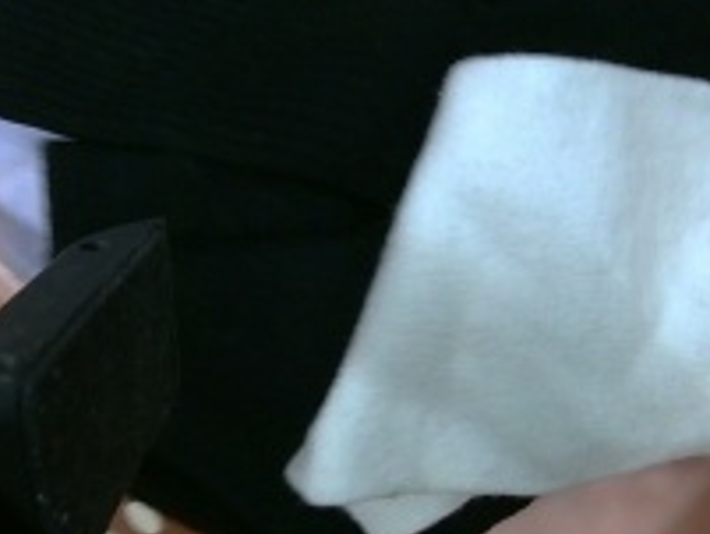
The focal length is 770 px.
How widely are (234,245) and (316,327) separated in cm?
2.3

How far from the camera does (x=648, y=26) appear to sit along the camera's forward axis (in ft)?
0.45

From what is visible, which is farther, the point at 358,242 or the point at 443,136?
the point at 358,242

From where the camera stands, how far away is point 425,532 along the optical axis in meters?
0.16

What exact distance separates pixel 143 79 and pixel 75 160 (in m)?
0.02

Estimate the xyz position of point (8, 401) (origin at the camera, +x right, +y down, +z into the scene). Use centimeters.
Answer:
(-2.8, 1.1, 6.4)

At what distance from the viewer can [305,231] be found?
0.501 ft

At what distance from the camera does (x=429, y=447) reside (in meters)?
0.14

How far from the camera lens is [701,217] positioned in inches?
5.65

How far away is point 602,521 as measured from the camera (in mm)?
179

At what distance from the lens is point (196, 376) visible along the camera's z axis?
6.05 inches

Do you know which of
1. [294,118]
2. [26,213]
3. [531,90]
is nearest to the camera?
[531,90]

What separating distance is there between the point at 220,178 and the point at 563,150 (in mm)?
66

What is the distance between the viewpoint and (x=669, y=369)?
0.456 feet

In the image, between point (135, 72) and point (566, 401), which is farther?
point (135, 72)

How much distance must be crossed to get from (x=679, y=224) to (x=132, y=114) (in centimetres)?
11.0

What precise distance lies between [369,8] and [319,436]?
82 millimetres

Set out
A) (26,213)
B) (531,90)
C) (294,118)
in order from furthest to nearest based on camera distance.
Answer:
(26,213)
(294,118)
(531,90)

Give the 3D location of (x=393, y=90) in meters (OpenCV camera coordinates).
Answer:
(0.007, -0.034, 0.144)

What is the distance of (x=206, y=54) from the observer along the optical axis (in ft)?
0.52

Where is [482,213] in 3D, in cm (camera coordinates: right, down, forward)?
(2.2, -0.9, 13.1)

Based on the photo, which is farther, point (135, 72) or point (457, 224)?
point (135, 72)
